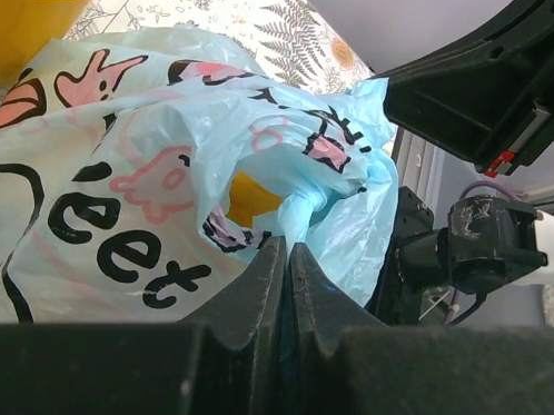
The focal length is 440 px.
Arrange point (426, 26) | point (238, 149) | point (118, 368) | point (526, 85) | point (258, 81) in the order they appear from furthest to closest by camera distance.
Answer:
point (426, 26)
point (526, 85)
point (258, 81)
point (238, 149)
point (118, 368)

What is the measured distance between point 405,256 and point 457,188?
0.233 metres

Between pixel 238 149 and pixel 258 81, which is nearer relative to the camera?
pixel 238 149

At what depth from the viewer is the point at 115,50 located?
0.707ft

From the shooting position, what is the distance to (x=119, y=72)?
20.3 cm

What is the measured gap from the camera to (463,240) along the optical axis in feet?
1.331

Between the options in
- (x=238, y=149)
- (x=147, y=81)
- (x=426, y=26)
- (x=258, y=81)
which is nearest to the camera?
(x=238, y=149)

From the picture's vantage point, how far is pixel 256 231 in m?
0.147

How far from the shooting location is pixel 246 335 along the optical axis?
73mm

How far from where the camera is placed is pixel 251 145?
0.144 m

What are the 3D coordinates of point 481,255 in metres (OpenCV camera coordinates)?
(0.185, 0.043, 0.388)

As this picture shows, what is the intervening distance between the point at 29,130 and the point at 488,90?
228 millimetres

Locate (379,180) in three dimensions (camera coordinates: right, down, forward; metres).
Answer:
(0.041, -0.011, 0.173)

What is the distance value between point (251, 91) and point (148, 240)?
0.068m

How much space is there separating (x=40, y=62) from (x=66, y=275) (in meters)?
0.123

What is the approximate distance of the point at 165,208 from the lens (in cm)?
16.2

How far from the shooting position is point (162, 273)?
0.558ft

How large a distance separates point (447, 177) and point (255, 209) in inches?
21.56

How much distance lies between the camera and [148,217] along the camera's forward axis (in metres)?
0.165

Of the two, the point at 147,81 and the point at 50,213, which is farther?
the point at 147,81

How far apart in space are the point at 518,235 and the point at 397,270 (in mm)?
132

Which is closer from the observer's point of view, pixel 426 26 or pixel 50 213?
pixel 50 213

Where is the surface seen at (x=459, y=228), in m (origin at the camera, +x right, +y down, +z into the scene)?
(0.176, 0.020, 0.413)
